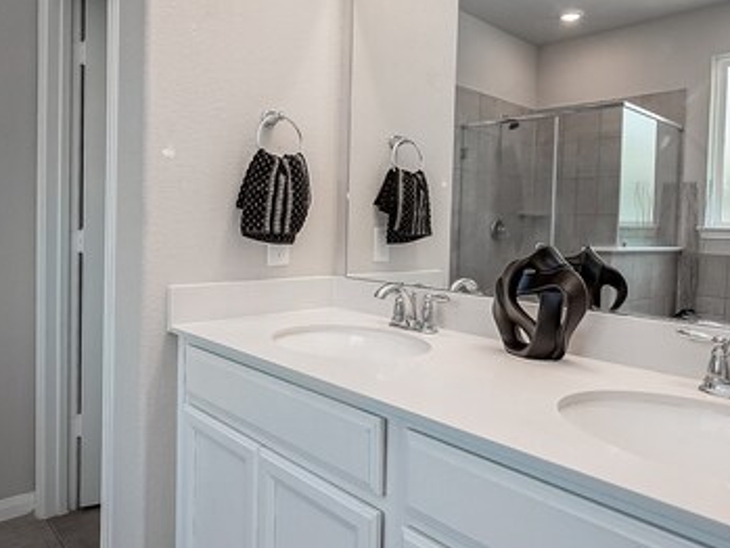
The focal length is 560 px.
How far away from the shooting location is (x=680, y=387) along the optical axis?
1.02 metres

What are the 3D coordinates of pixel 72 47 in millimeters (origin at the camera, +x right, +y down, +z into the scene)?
(-1102, -857, 2046)

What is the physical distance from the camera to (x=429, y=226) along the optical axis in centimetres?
164

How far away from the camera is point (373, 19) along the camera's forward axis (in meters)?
1.72

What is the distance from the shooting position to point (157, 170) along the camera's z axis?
138 cm

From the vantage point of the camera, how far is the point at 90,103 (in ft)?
6.84

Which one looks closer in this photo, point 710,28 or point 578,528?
point 578,528

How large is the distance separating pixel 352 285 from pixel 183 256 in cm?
55

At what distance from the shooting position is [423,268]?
5.35 feet

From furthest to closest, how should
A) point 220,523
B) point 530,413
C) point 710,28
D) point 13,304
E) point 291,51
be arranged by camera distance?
point 13,304 > point 291,51 > point 220,523 > point 710,28 > point 530,413

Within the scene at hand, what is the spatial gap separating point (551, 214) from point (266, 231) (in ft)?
2.42

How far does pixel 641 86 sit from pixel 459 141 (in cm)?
50

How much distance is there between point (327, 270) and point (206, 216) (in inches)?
18.9

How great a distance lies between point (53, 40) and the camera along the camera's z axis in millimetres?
2011

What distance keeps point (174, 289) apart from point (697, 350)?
46.3 inches

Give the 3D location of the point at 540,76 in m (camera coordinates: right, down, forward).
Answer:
(0.42, -0.48, 1.33)

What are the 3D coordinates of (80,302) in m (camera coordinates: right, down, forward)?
(-1.10, 0.10, 2.16)

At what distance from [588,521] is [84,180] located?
6.79 ft

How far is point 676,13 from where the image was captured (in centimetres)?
111

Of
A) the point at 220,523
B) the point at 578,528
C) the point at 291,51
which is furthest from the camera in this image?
the point at 291,51

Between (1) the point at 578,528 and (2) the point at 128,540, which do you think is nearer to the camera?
(1) the point at 578,528

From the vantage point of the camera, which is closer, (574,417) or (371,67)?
(574,417)

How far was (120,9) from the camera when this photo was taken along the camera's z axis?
1.43 metres
